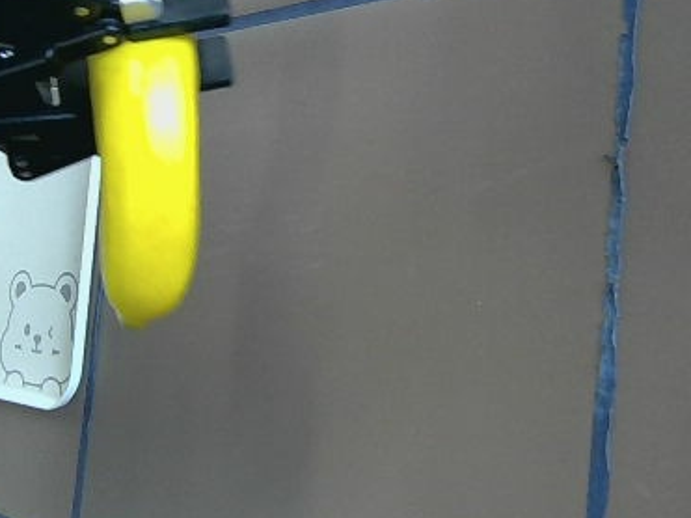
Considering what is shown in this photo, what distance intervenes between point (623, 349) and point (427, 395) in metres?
0.109

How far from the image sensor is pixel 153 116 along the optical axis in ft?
0.878

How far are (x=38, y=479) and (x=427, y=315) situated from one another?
1.270ft

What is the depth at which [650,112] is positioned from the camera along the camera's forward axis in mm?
420

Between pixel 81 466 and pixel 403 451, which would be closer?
pixel 403 451

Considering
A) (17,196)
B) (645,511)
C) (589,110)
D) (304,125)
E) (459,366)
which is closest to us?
(645,511)

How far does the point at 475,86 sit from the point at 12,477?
19.84 inches

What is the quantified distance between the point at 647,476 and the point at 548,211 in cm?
13.3

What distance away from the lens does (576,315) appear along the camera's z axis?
1.418ft

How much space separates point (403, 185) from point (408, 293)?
6.3cm

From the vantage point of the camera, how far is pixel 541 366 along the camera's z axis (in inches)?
17.35

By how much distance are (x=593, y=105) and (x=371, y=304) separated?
0.164 m

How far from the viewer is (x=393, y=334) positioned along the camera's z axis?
1.622ft

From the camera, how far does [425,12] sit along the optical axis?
1.654 feet

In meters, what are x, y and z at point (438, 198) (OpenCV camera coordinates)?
(0.052, -0.034, 0.486)

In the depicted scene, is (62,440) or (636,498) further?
(62,440)

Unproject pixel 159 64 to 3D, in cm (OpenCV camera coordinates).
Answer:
(-6.0, -6.3, 27.3)

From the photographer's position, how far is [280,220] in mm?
557

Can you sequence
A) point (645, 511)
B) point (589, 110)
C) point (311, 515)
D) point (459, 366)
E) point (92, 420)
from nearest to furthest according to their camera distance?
point (645, 511), point (589, 110), point (459, 366), point (311, 515), point (92, 420)

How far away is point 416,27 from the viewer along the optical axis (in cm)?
50.7

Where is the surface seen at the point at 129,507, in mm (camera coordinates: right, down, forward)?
(-156, 179, 615)

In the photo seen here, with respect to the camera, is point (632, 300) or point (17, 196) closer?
point (632, 300)

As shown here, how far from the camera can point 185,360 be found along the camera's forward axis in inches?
23.49
